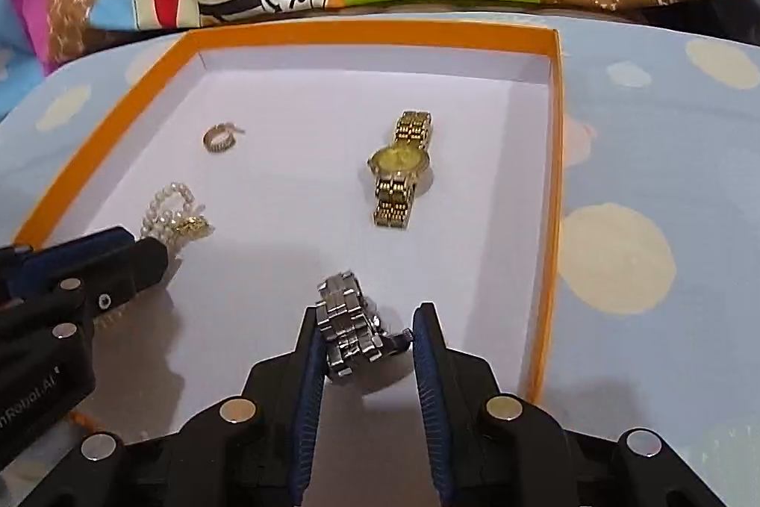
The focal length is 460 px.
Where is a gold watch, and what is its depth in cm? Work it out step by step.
Location: (399, 166)
Opposite edges: (372, 157), (420, 176)
Size in pixels = √((420 − 372)² + (176 − 157)²) = 52 px
Physical size ≈ 2.1 cm
Depth = focal length × physical size ÷ size in pixels = 460 × 2.1 ÷ 52 = 18.6 cm
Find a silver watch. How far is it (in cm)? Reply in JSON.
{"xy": [349, 321], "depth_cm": 12.8}
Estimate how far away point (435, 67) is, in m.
0.220
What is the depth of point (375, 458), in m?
0.117
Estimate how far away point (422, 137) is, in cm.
18.4
